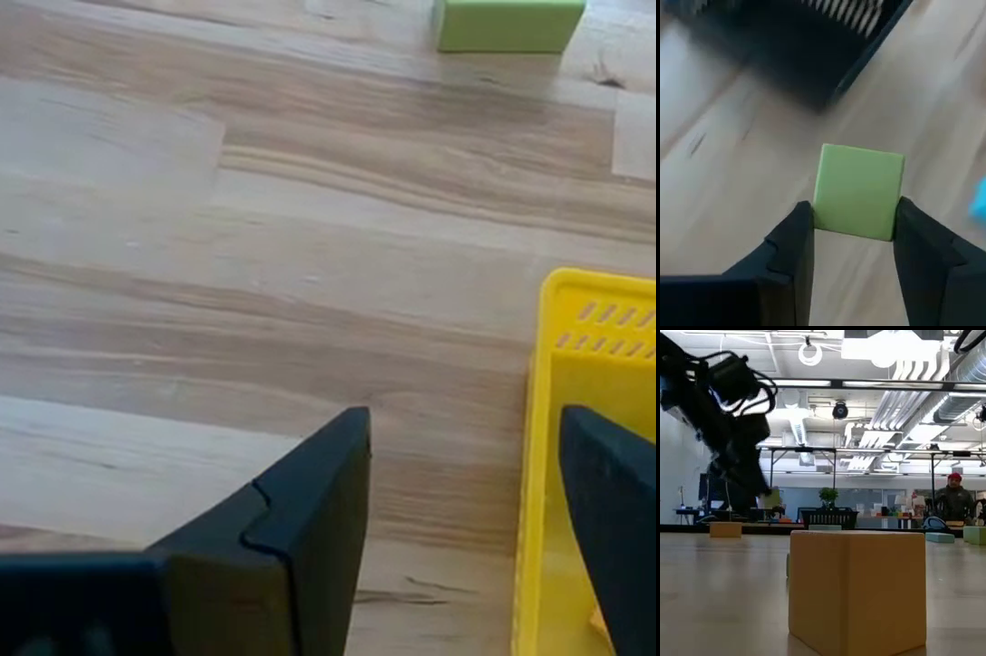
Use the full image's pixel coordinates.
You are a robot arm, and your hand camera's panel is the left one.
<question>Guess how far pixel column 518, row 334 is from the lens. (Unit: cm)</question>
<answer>23.5 cm</answer>
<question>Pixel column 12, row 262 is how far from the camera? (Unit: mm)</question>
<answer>256 mm</answer>
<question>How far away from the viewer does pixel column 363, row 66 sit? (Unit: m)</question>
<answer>0.270 m</answer>
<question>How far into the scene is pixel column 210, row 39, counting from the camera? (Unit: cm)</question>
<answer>27.8 cm</answer>
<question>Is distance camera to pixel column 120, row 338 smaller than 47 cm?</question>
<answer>yes</answer>
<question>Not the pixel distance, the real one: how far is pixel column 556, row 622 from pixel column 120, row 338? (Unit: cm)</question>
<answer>19.8 cm</answer>
